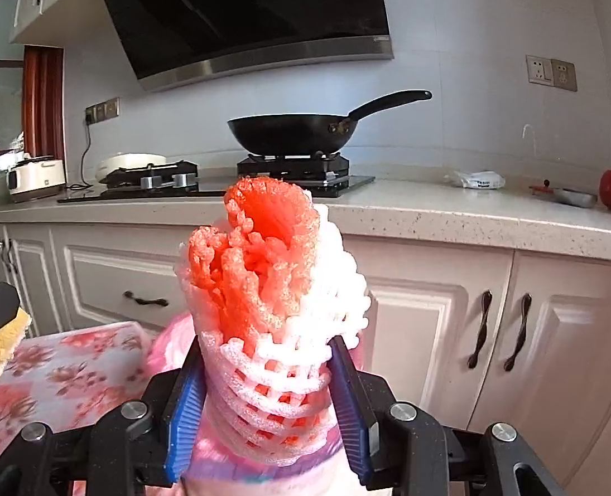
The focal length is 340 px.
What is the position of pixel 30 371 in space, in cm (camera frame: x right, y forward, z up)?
(-39.9, 36.2, -18.1)

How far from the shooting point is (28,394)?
0.315 m

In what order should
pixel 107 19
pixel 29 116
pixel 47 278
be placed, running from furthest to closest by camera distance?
pixel 29 116 > pixel 107 19 > pixel 47 278

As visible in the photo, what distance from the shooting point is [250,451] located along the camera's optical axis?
114 millimetres

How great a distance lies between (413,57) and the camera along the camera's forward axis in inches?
34.29

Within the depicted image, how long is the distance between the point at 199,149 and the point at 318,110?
0.462 metres

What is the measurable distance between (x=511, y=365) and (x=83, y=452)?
560 mm

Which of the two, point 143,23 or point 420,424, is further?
point 143,23

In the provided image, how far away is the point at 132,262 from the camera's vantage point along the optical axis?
0.662 meters

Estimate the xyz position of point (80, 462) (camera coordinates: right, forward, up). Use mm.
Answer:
(-49, 54, -49)

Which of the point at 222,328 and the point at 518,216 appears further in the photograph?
the point at 518,216

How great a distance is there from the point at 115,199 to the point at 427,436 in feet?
2.552

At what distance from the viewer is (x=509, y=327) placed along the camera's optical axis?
0.442 metres

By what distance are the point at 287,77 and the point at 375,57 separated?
295 mm

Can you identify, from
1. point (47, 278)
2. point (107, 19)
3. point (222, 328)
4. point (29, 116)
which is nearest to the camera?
point (222, 328)

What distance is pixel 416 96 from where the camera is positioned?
52.6 cm

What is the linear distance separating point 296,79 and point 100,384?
3.237 feet

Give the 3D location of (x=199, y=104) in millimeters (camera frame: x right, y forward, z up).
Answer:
(-372, 1132, 526)

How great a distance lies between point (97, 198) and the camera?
2.418 ft

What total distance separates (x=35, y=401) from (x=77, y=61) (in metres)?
1.727

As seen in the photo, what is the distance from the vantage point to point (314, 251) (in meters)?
0.107

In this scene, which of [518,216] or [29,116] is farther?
[29,116]

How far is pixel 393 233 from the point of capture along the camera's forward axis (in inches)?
17.38
